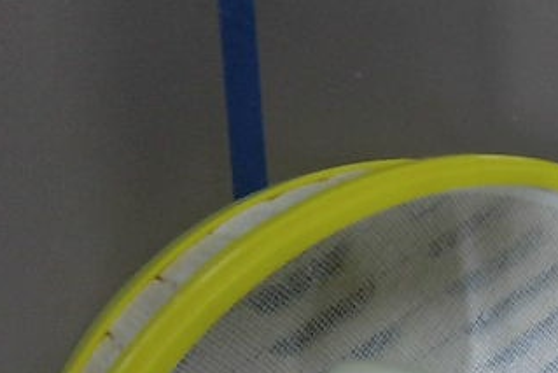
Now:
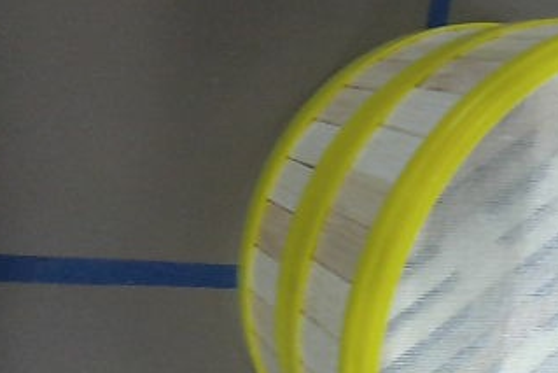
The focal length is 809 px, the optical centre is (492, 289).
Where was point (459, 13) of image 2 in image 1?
[280, 166]
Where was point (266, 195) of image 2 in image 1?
out of view
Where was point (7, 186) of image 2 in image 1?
out of view
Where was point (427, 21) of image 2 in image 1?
[231, 192]
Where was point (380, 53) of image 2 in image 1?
[153, 268]
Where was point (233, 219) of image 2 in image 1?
out of view
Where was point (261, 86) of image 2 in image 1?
out of view
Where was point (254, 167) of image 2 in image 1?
out of view
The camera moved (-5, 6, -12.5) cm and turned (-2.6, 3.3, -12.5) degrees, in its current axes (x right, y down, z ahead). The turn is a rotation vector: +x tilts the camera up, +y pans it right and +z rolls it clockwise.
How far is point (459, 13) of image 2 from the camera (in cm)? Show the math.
In image 1: (280, 166)
Lens distortion: small
With the camera's turn undone = (280, 166) rotated by (2.6, -3.3, 12.5) degrees = (264, 77)
Parallax in x = 264 - 459 = -195 px
Pixels from centre = 264 - 492 = -228 px
Depth = (focal length · move right - pixels from centre · move ahead) / parallax = (809 · (-5) - (-228) · (-12.5)) / (-195) = (-4045 - 2850) / (-195) = -6895 / (-195) = 35.4 cm
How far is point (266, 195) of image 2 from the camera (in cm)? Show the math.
In image 1: out of view, so can't triangulate
Estimated depth ≈ 31.7 cm
